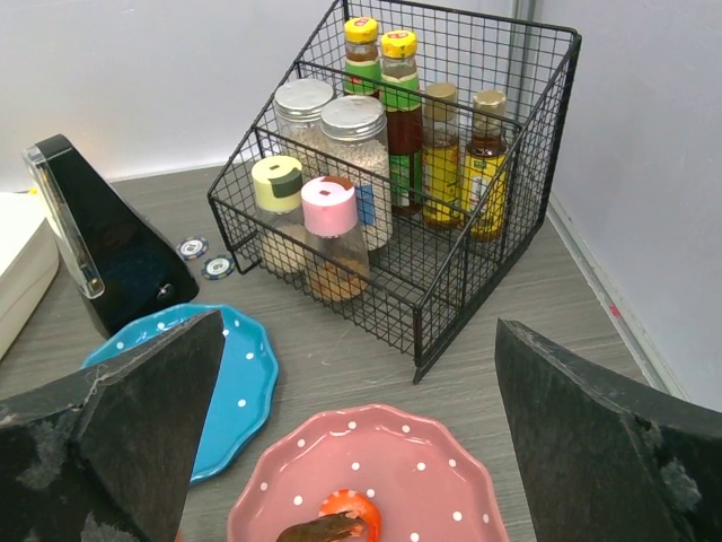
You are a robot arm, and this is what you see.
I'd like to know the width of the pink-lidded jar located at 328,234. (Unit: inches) 2.0 in.
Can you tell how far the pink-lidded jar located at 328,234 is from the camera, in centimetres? 42.2 cm.
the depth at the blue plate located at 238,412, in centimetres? 43.0 cm.
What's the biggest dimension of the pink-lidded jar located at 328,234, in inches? 4.6 in.
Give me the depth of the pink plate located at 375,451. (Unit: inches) 15.5 in.
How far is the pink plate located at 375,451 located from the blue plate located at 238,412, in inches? 5.0 in.
